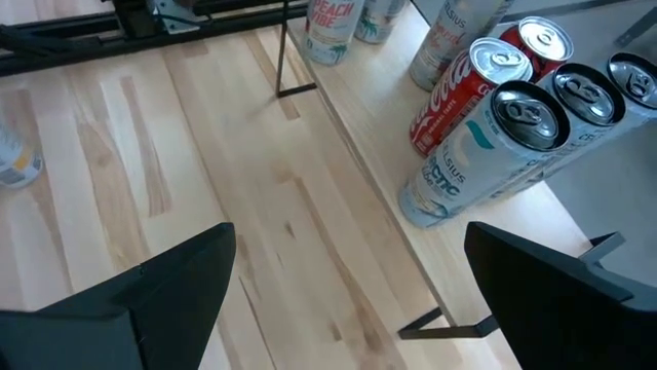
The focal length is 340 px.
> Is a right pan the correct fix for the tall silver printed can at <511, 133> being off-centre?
yes
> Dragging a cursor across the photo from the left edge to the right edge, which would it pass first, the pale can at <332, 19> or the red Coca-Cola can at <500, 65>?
the pale can
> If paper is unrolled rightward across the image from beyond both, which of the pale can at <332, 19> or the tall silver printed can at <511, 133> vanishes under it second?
the tall silver printed can
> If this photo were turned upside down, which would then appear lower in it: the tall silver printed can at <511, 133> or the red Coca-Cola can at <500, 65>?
the red Coca-Cola can
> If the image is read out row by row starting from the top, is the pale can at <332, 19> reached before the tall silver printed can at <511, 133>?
yes
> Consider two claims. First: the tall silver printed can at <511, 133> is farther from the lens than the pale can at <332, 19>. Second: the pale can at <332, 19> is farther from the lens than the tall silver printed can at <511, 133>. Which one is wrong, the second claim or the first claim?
the first claim
